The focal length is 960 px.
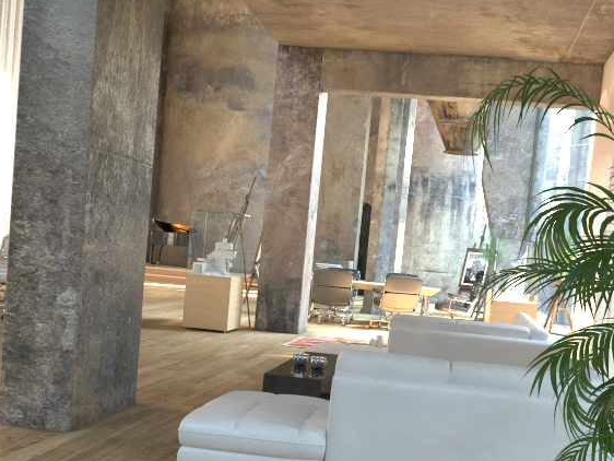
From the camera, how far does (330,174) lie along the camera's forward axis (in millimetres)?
20087

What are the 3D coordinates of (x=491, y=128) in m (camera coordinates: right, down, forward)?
(3.62, -1.98, 19.09)

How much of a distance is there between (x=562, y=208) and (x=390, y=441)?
54.6 inches

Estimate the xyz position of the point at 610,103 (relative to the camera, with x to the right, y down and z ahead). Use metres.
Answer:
(3.61, -1.50, 11.59)

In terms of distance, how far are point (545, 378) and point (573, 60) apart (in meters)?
8.97

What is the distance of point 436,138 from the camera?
26.2 meters

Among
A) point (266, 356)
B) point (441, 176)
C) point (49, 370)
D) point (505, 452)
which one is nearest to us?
point (505, 452)

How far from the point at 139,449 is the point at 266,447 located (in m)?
1.16

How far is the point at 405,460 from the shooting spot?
4.20 metres

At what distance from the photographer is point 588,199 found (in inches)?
135

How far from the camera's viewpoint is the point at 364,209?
27.4 m

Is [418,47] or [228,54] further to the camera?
[228,54]

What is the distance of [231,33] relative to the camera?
2722 centimetres

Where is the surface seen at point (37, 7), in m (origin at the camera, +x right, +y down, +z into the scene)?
(-1.51, -1.24, 5.57)

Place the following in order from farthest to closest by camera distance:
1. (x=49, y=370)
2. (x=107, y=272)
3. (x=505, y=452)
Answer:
(x=107, y=272)
(x=49, y=370)
(x=505, y=452)

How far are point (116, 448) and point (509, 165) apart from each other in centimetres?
1495

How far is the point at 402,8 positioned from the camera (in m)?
10.7

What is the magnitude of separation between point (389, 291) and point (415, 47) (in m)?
4.05

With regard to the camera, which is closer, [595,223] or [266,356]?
[266,356]

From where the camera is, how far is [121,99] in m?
5.95

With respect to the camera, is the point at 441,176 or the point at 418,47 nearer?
the point at 418,47

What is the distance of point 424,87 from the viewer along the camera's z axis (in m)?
12.9

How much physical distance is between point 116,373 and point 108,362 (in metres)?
0.17
